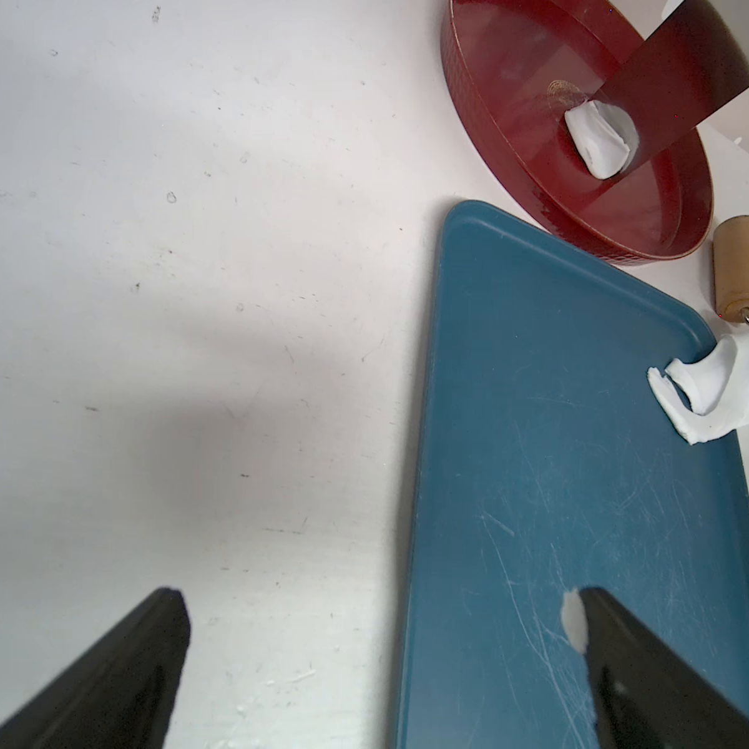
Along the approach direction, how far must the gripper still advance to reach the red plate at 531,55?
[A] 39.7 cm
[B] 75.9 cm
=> [A]
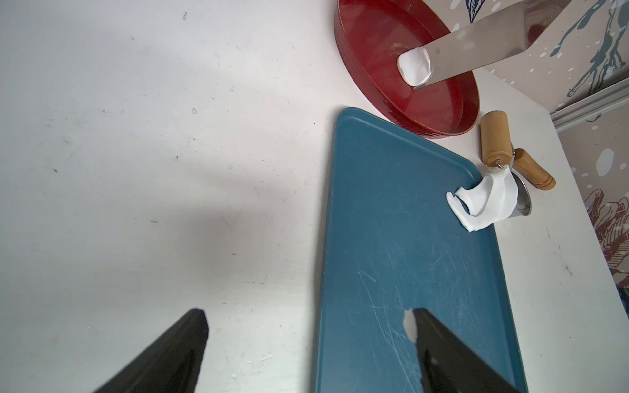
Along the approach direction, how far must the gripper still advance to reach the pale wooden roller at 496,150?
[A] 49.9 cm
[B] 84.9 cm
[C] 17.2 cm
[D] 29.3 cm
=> [D]
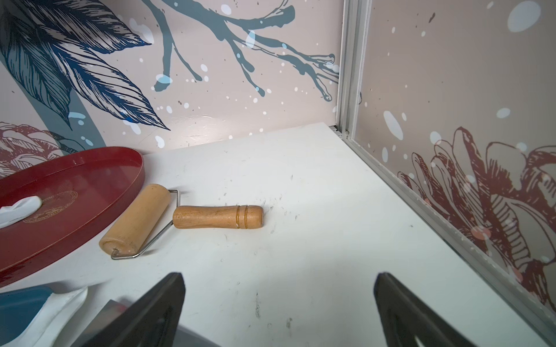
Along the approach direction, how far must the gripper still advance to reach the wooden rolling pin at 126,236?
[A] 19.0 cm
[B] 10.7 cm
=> [B]
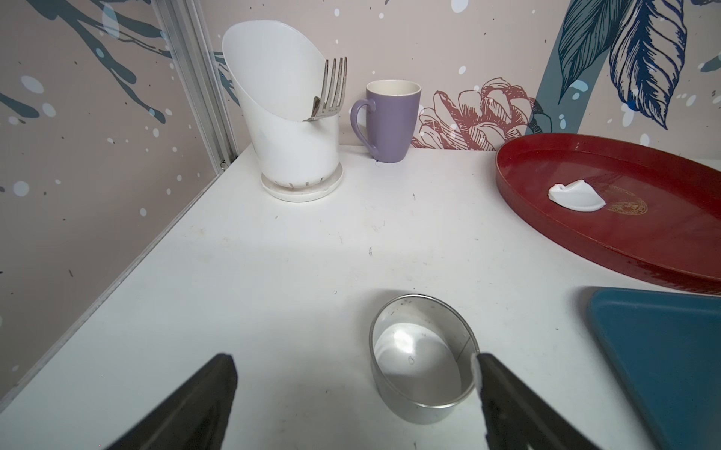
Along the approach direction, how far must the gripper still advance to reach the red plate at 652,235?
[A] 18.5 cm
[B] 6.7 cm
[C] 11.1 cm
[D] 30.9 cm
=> [A]
